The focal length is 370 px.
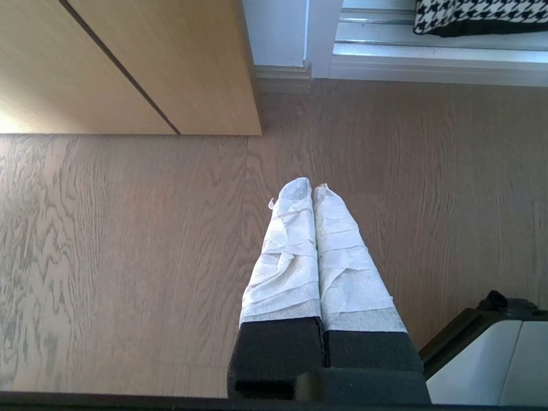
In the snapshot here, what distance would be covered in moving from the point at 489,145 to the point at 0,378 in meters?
1.017

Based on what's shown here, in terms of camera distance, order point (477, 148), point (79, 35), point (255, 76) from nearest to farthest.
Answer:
point (79, 35) → point (255, 76) → point (477, 148)

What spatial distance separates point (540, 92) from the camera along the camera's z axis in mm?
722

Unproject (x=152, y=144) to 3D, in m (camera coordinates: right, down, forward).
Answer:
(-0.238, -0.118, 0.725)

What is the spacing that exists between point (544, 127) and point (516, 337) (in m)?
0.492

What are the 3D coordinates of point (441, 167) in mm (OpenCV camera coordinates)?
(320, -72, 708)

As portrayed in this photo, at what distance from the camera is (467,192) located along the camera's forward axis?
0.701 metres

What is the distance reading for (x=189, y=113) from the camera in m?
0.607

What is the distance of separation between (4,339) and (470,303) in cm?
86.5

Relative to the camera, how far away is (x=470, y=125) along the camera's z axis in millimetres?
718

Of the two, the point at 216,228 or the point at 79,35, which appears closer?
the point at 79,35

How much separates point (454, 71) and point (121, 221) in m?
0.692

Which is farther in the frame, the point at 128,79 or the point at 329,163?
the point at 329,163

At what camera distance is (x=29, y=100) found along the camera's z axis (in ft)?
1.843

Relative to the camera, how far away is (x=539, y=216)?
0.690 meters

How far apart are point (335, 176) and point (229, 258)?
0.254 metres

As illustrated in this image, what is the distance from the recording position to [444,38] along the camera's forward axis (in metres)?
0.667

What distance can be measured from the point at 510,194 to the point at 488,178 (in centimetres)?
4.9

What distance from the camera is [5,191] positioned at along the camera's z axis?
71.5 centimetres

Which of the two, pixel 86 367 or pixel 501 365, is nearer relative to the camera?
pixel 501 365

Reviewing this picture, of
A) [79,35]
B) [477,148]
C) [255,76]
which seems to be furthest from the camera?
[477,148]

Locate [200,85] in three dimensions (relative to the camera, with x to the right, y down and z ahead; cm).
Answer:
(-10.0, -16.3, 50.8)

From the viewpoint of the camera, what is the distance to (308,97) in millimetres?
733
